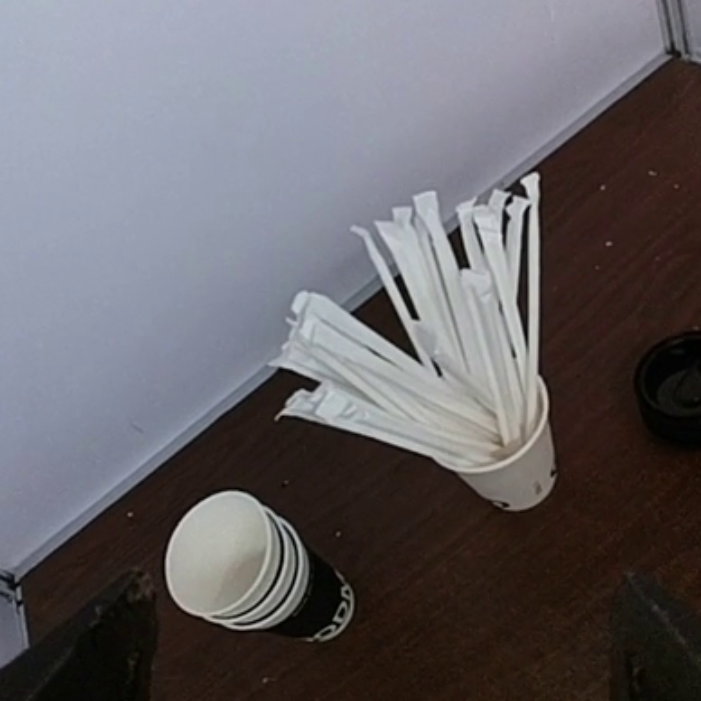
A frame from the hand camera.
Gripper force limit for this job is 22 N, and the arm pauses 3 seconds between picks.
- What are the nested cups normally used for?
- They are normally used for holding drinks.
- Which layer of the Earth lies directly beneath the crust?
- The mantle
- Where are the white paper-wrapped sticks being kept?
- They are standing in a small white cup.
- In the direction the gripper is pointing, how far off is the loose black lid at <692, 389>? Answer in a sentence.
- Along the gripper's pointing direction, the loose black lid at <692, 389> lies ahead of the fingertips by 0.286 metres.
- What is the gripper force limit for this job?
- The gripper force limit is 22 N.
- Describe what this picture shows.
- A dark wood-look surface against a pale wall holds a stack of paper cups, a white cup full of thin paper-wrapped sticks, and a round black object at the right edge.
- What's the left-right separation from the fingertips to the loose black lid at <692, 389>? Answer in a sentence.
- The lateral offset of the loose black lid at <692, 389> from the gripper fingertips is 0.234 metres right.
